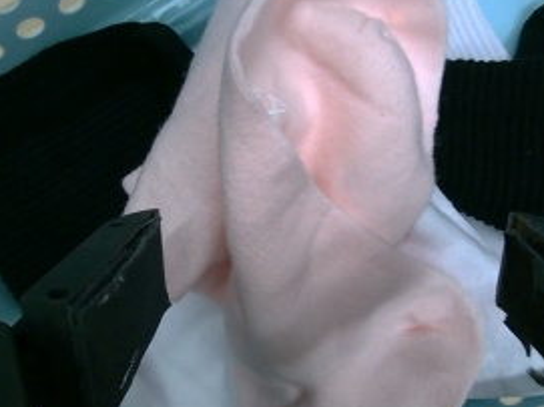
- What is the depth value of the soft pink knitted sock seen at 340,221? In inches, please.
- 4.3 inches or so.
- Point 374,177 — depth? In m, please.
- Depth: 0.108 meters.
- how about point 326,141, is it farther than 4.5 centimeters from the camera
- Yes.
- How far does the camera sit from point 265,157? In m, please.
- 0.082 meters from the camera.
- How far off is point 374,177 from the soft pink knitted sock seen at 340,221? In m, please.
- That's roughly 0.014 meters.
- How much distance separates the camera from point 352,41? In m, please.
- Close to 0.093 meters.
